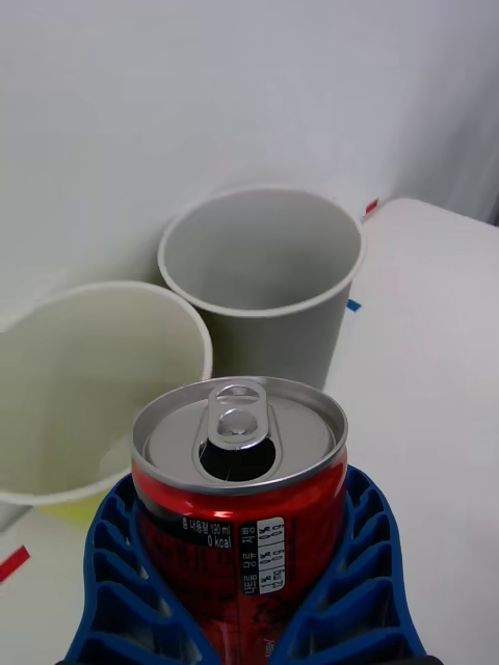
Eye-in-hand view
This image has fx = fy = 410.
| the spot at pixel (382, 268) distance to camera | 72cm |
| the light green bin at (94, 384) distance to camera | 46cm |
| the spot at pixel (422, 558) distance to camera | 42cm |
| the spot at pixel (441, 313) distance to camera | 64cm |
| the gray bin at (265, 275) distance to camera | 55cm |
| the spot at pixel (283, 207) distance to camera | 48cm |
